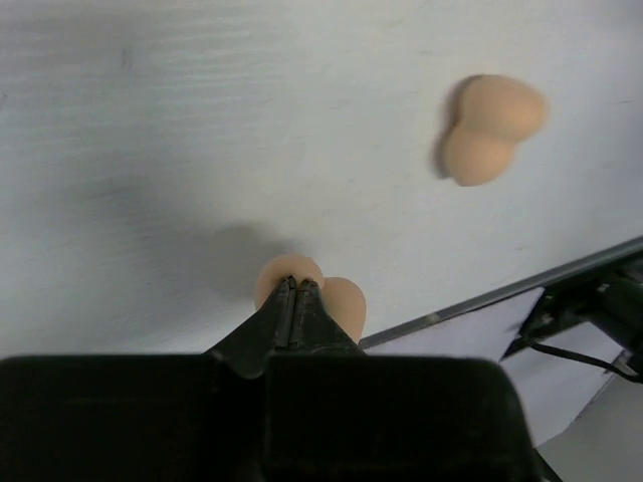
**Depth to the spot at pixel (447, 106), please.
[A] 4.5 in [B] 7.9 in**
B

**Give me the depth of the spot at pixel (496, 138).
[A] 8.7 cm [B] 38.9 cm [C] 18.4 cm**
C

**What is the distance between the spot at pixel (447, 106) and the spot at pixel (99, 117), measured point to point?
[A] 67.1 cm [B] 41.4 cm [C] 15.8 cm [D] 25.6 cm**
C

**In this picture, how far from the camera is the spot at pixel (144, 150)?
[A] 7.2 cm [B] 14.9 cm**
B

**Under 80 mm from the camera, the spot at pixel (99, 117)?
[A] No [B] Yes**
A

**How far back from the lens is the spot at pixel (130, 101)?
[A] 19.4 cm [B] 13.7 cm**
B

